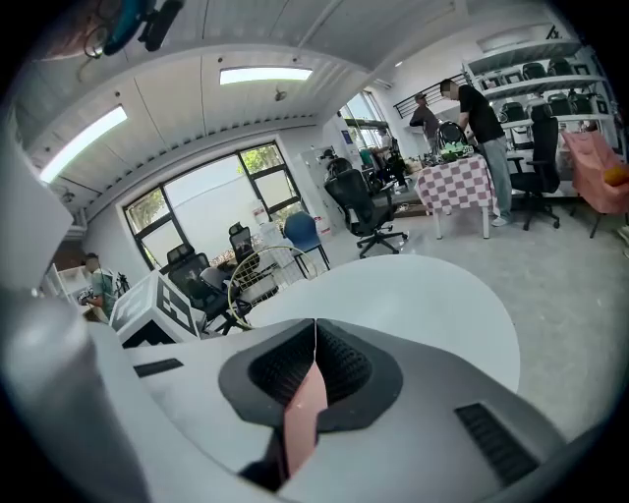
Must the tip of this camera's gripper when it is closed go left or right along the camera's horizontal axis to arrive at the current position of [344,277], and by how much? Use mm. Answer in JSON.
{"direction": "right", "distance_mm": 81}

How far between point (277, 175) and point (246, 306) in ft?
9.435

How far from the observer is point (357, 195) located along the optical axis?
1.326m

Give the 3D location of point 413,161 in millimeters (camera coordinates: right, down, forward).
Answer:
(3500, -3094, 4447)

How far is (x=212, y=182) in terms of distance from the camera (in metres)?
2.392

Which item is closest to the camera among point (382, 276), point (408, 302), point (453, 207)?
point (408, 302)

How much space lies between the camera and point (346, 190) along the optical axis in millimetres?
1342

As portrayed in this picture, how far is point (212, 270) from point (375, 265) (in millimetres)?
1290

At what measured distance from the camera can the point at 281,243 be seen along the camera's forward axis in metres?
2.481

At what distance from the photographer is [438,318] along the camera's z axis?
0.179m

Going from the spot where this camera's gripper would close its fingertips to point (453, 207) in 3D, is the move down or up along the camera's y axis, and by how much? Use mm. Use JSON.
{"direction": "up", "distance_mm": 405}

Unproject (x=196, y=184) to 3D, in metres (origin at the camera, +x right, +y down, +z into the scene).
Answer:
(-2.283, -1.175, 2.234)

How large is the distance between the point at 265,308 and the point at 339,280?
55.6 cm

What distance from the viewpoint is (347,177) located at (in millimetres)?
1251

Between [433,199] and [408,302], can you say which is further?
[433,199]

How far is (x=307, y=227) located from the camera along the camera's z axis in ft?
6.014

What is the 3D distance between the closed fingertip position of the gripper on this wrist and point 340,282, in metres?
0.292

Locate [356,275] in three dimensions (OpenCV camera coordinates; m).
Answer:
(0.103, 0.077, 0.380)

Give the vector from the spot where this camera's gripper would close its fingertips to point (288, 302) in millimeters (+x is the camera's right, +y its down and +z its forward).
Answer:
(-74, 105, 296)

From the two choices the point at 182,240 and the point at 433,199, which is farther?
the point at 182,240

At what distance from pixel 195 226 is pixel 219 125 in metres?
1.848

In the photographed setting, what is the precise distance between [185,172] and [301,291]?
3.312 meters

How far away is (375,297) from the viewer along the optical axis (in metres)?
0.289

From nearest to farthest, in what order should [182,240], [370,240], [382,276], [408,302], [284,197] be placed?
[408,302], [382,276], [370,240], [182,240], [284,197]

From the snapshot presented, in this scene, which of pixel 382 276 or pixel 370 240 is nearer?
pixel 382 276

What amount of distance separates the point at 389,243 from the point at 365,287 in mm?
1587

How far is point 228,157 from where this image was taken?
2451 mm
